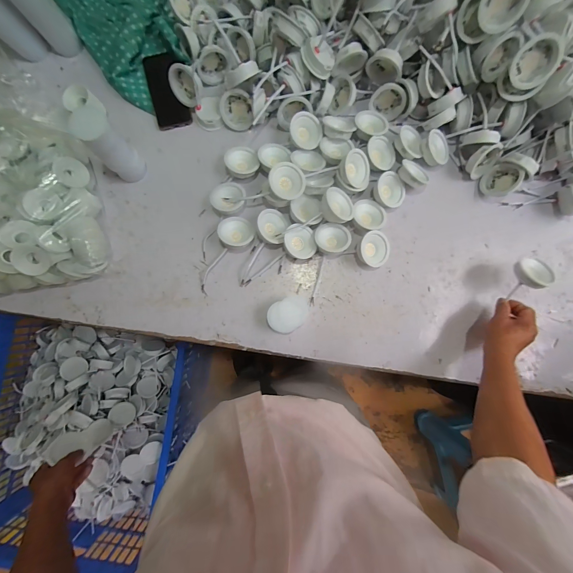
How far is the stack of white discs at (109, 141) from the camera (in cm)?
52.4
